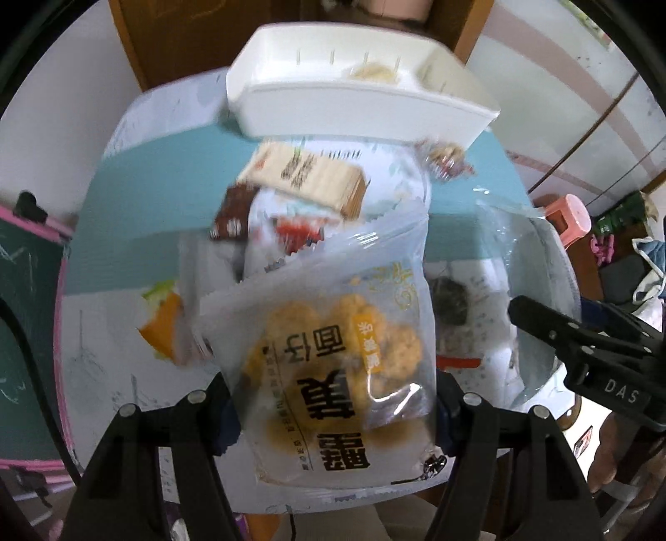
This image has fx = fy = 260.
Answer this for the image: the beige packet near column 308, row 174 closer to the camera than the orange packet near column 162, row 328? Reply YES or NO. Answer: NO.
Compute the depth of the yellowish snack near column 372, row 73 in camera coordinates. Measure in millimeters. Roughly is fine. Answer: About 281 mm.
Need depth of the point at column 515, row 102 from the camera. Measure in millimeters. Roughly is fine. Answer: About 494 mm.
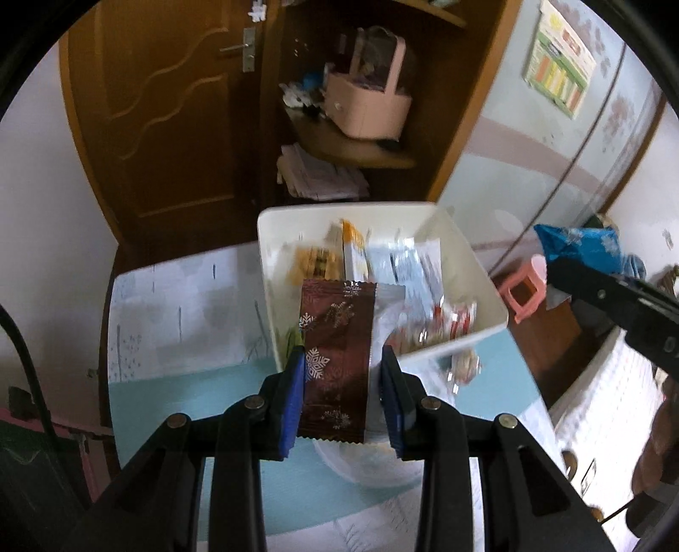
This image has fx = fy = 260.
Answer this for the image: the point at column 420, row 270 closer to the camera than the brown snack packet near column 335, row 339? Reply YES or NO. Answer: NO.
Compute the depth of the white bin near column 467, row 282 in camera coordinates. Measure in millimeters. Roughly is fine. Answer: About 386 mm.
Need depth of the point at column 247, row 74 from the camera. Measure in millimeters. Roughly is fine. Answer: About 690 mm.
